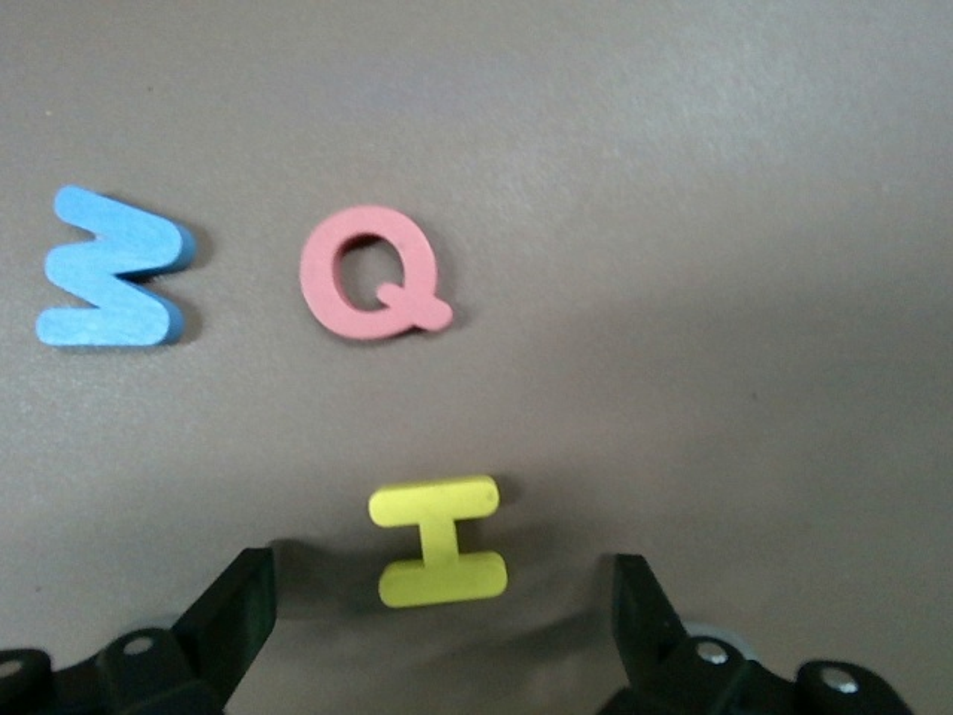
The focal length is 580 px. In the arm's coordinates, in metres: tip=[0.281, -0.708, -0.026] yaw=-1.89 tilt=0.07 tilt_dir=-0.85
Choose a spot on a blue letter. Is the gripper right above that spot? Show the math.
Blue letter: at (137, 245)
Spot straight below the gripper: (444, 582)
Error right in the image: about -0.071 m
Error up in the image: about 0.093 m
Image right, in the arm's axes = (cos(yaw), sin(yaw)) = (cos(-1.89), sin(-1.89)) = (-0.314, -0.949)
Image up, in the arm's axes = (-sin(yaw), cos(yaw)) = (0.949, -0.314)
Move = error right * image right + error up * image up = -0.071 * (-0.314, -0.949) + 0.093 * (0.949, -0.314) = (0.111, 0.038) m
Goal = tip + move = (0.281, -0.708) + (0.111, 0.038) = (0.392, -0.670) m
Length of the move = sqrt(0.111^2 + 0.038^2) = 0.117 m
Lined up (within 0.02 m)? 0.117 >= 0.02, so no
